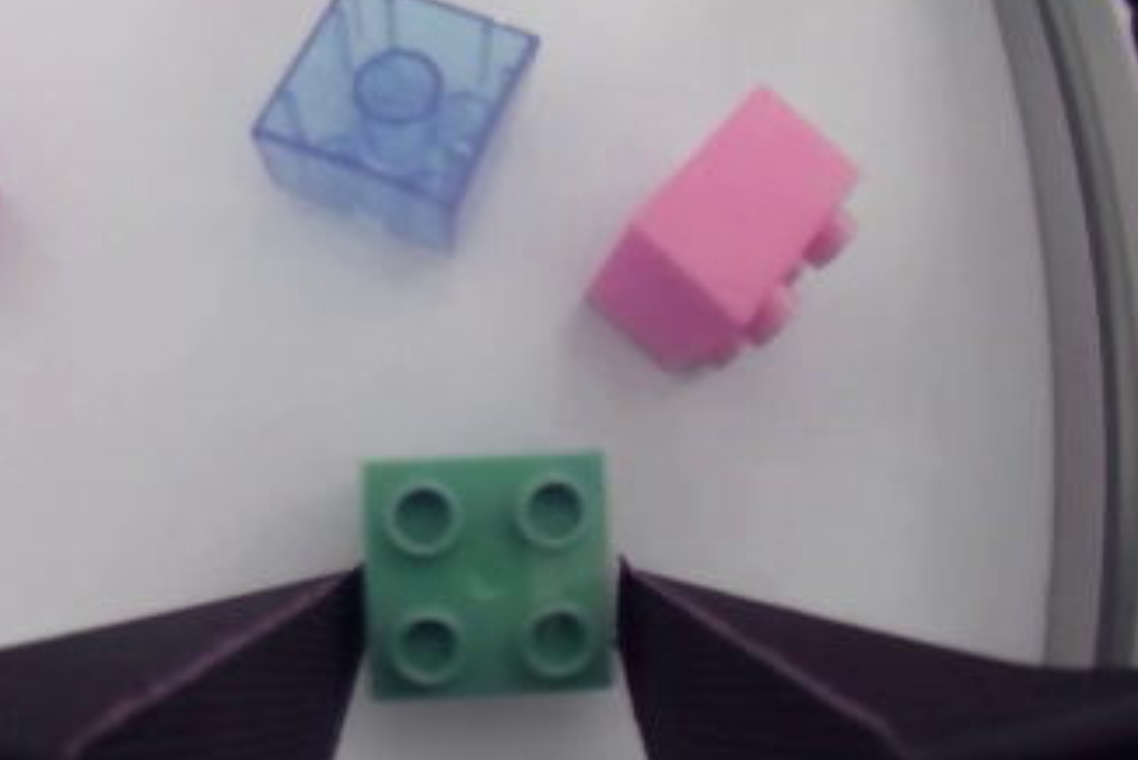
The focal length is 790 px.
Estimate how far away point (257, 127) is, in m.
0.10
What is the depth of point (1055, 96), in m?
0.13
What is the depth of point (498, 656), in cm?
9.9
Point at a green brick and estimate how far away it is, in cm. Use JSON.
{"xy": [491, 544], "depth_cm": 10.1}
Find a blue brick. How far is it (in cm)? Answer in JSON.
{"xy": [393, 106], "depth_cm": 10.6}
